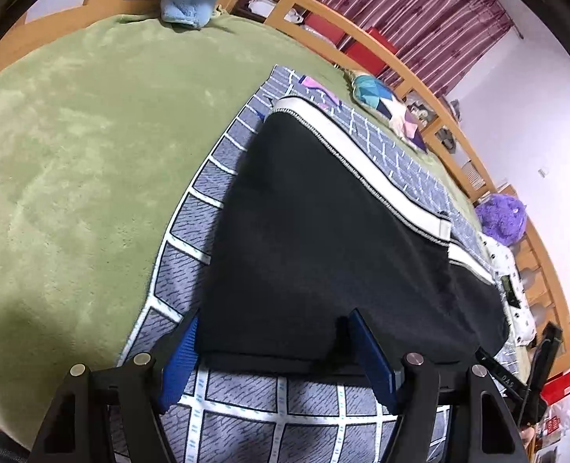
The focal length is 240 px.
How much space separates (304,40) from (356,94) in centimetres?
42.9

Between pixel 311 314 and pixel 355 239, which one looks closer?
pixel 311 314

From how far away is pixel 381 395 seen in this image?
0.066 metres

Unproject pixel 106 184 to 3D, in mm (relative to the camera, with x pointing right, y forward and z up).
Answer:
(-105, 113, 30)

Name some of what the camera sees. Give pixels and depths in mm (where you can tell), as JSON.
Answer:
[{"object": "grey checked blanket", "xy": [243, 426], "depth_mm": 84}, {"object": "green bedcover", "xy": [67, 151]}]

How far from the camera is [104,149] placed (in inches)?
4.87

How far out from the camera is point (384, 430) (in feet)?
0.394

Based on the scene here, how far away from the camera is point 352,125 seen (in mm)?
424

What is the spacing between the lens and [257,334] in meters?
0.106

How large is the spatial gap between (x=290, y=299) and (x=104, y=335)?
3.72 inches

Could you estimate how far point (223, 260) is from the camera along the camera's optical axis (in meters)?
0.123

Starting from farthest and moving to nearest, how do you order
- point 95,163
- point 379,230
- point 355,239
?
point 379,230 > point 355,239 > point 95,163

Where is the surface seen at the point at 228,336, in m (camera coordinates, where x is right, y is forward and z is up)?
(-0.025, 0.099, -0.047)

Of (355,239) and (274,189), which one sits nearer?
(274,189)

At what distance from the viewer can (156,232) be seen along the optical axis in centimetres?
11.7

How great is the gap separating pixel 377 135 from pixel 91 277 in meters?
0.600

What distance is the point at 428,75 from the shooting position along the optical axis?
1.790 meters

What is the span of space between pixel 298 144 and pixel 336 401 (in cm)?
20.0
